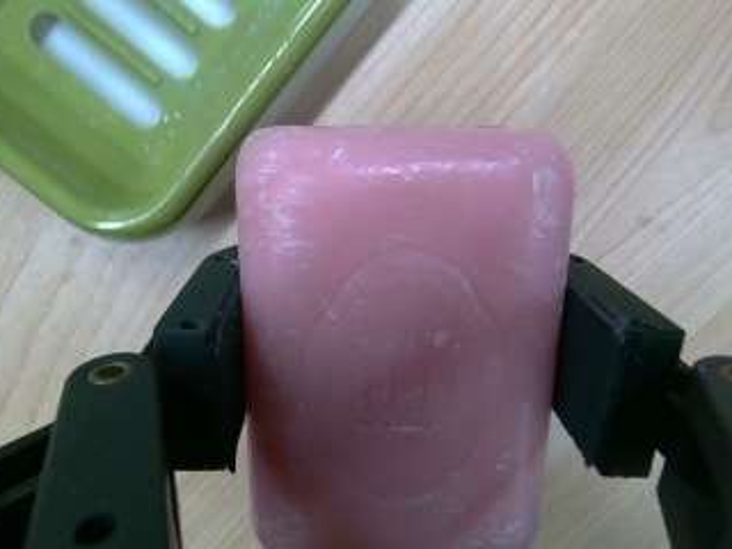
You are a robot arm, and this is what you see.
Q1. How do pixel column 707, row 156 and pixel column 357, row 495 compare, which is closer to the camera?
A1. Pixel column 357, row 495 sits closer.

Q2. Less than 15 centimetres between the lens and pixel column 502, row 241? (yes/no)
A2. yes

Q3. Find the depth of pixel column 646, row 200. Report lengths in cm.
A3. Roughly 15.9 centimetres from the viewpoint.

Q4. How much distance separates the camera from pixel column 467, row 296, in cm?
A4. I'd say 7.5 centimetres.

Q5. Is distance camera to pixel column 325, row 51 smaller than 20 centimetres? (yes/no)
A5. yes

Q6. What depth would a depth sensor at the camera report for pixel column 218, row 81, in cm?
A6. Approximately 13.9 centimetres.

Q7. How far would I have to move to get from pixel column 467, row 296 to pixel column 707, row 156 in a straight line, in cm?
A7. Looks like 12.6 centimetres.

